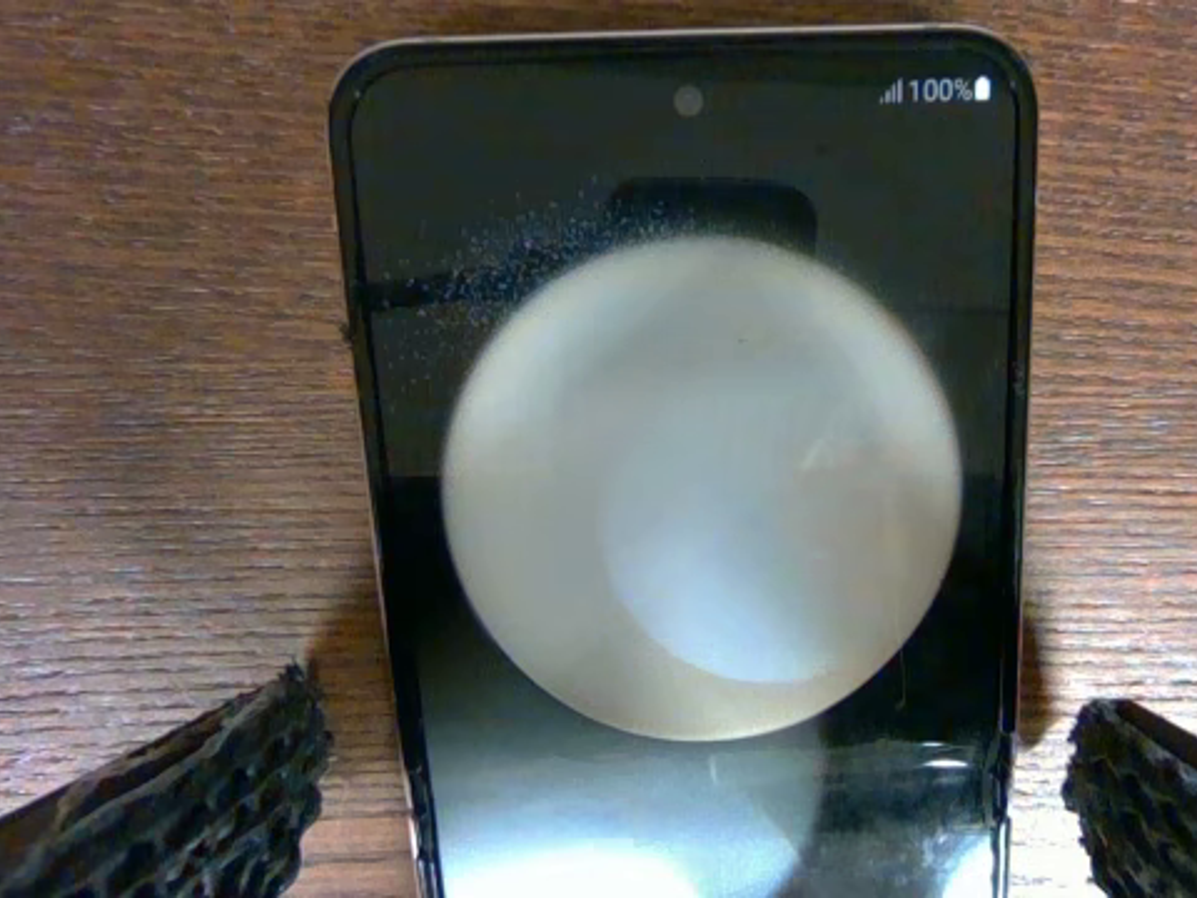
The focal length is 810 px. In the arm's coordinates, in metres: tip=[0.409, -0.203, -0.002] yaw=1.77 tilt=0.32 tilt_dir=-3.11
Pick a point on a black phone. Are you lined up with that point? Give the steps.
Black phone: at (692, 500)
Spot straight below the gripper: (707, 737)
Error right in the image ≈ -0.002 m
Error up in the image ≈ 0.029 m
Image right, in the arm's axes = (cos(yaw), sin(yaw)) = (cos(1.77), sin(1.77)) = (-0.198, 0.980)
Image up, in the arm's axes = (-sin(yaw), cos(yaw)) = (-0.980, -0.198)
Move = error right × image right + error up × image up = -0.002 × (-0.198, 0.980) + 0.029 × (-0.980, -0.198) = (-0.028, -0.008) m
Target = tip + move = (0.409, -0.203) + (-0.028, -0.008) = (0.381, -0.211) m
Length of the move = √((-0.028)² + (-0.008)²) = 0.029 m
Lined up (within 0.02 m)? 0.029 ≥ 0.02, so no
